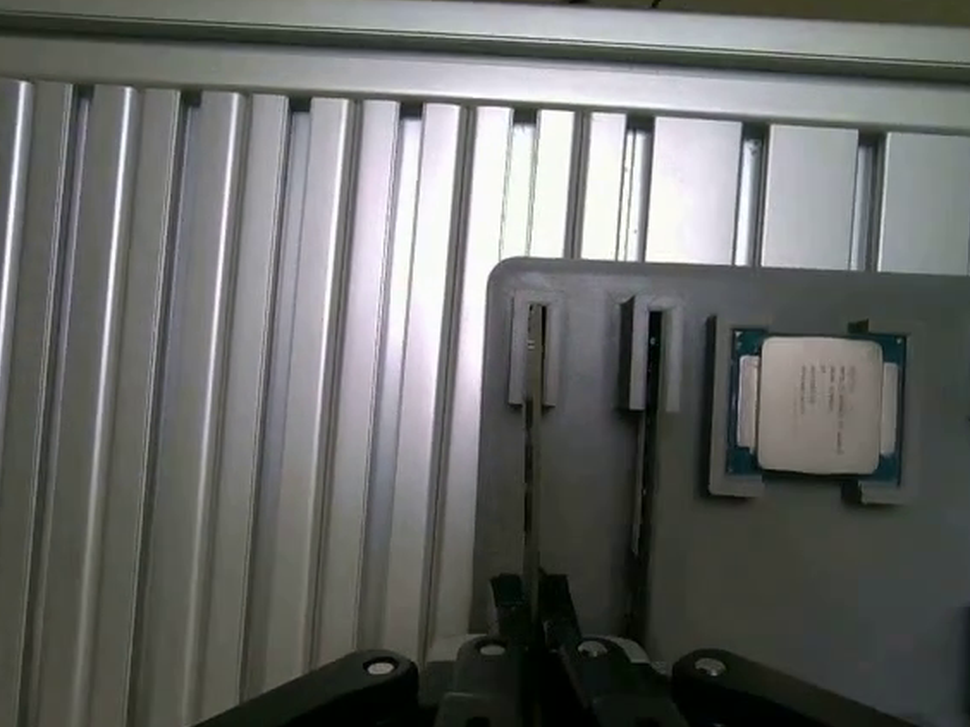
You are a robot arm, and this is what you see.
The true width of the processor chip is 3.7 cm.
